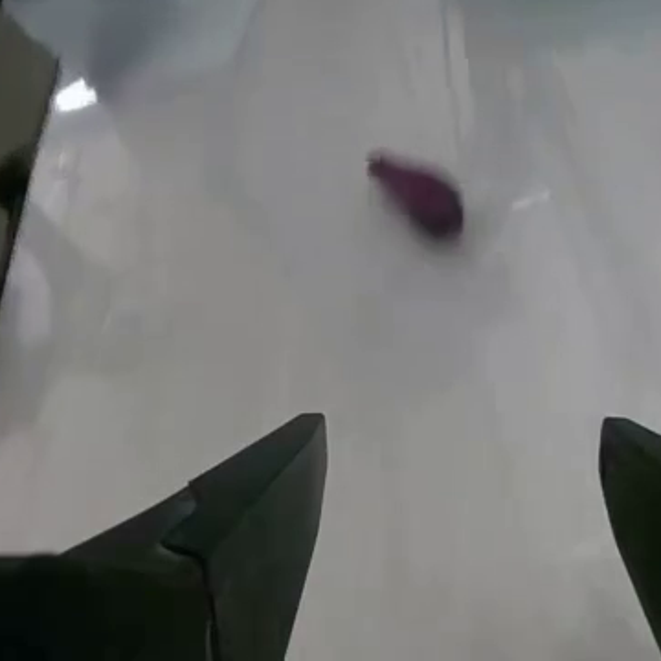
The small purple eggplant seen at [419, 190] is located 17 cm from the end effector's fingertips.
